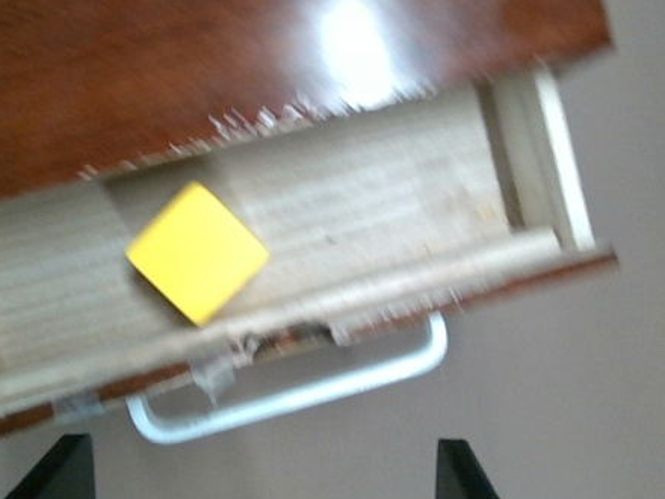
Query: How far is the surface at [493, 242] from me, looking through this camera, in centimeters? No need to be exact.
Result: 32 centimeters
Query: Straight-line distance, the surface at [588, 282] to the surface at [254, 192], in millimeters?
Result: 307 millimeters
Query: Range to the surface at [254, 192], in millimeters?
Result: 324 millimeters
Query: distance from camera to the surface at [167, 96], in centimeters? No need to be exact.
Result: 23 centimeters
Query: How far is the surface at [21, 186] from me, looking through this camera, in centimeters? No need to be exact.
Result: 23 centimeters
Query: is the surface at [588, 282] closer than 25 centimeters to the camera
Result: no
